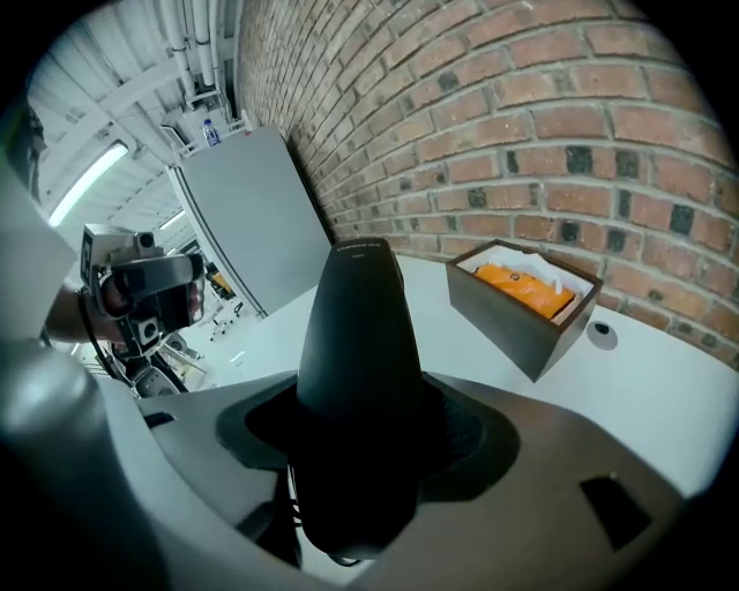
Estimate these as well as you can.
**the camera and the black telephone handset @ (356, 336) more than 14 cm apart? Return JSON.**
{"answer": false}

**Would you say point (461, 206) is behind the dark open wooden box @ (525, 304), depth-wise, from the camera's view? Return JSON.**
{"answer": true}

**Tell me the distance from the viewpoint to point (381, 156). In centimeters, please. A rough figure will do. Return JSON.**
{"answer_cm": 42}

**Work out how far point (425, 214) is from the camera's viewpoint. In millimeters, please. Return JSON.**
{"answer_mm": 429}

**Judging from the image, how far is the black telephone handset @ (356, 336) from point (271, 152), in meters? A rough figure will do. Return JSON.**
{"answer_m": 0.97}

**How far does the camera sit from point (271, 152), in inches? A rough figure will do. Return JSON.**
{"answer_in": 25}

